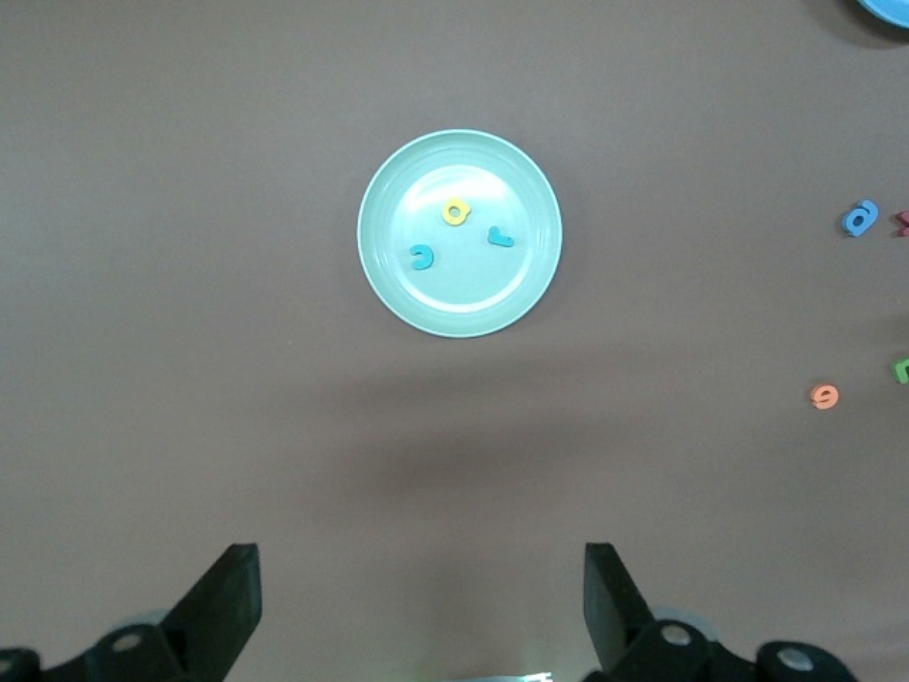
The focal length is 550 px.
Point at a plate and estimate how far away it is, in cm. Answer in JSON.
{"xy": [459, 226], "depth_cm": 54.8}
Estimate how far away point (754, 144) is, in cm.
53.8
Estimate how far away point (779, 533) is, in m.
0.61
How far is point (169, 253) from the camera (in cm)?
55.8
